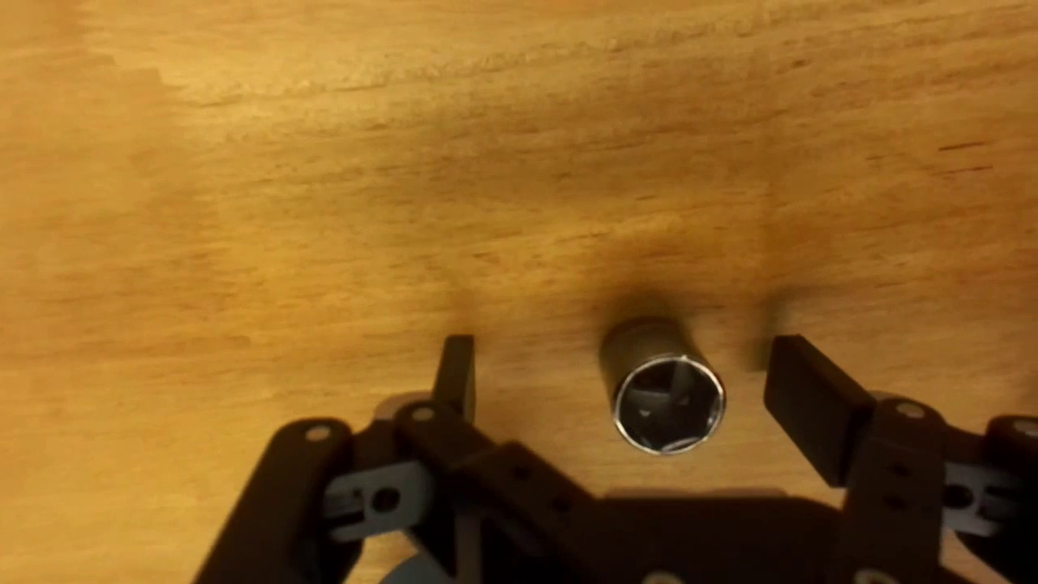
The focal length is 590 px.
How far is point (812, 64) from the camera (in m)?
0.144
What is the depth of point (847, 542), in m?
0.075
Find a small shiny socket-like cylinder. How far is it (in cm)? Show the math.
Location: (665, 388)
Opposite edges: (616, 326), (696, 445)
Apparent size = √((696 - 616)² + (445 - 326)²) = 143 px
Real size ≈ 3.8 cm
Depth = focal length · real size / apparent size = 590 · 3.8 / 143 = 15.7 cm
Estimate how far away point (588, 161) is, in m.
0.153
